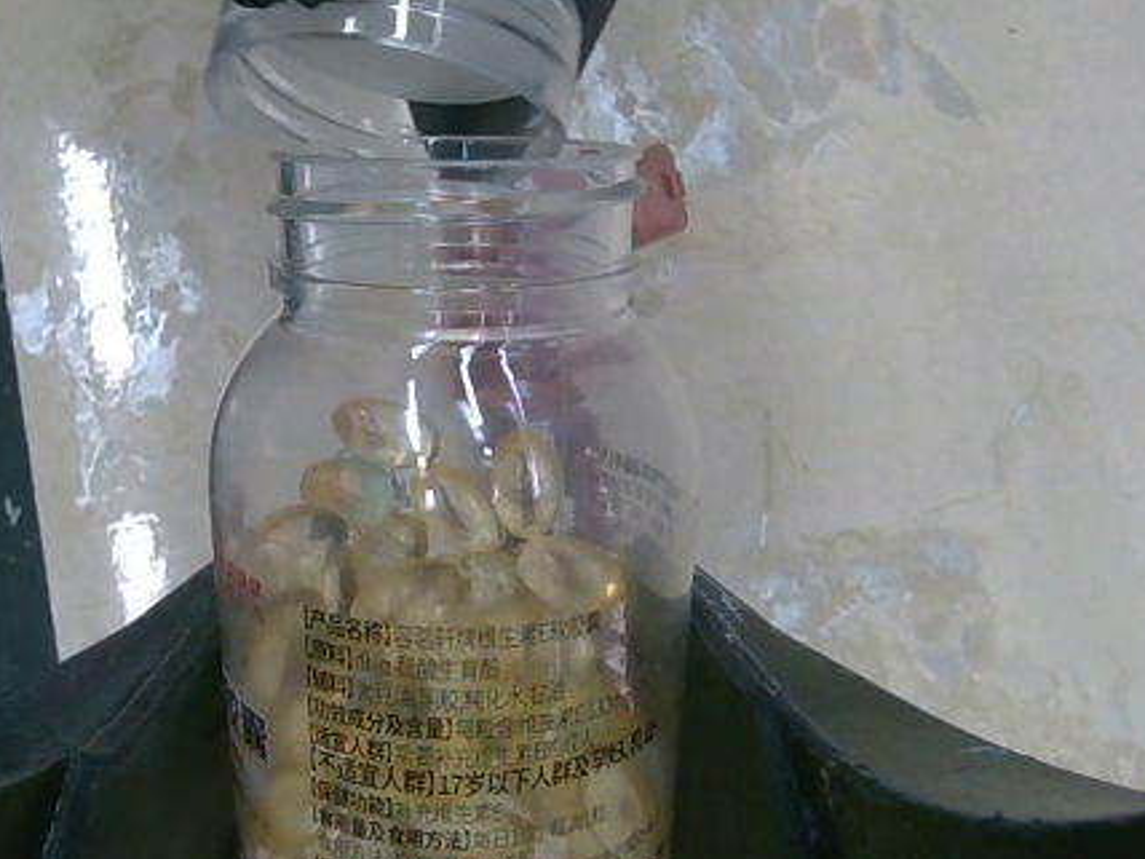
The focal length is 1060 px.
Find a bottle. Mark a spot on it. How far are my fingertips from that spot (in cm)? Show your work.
Where the fingertips would meet: at (458, 568), depth ~ 14.9 cm
Bottle: at (456, 458), depth ~ 8.8 cm
Ahead = object depth - fingertip depth = 8.8 - 14.9 = -6.1 cm
Right of the fingertips ~ 0.0 cm
Down from the fingertips ~ -1.6 cm
Total distance = sqrt(ahead**2 + right**2 + down**2) = sqrt((-6.1)**2 + 0.0**2 + (-1.6)**2) = 6.3 cm
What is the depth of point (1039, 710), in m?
0.34
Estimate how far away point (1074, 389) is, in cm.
35.7
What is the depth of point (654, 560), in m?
0.10
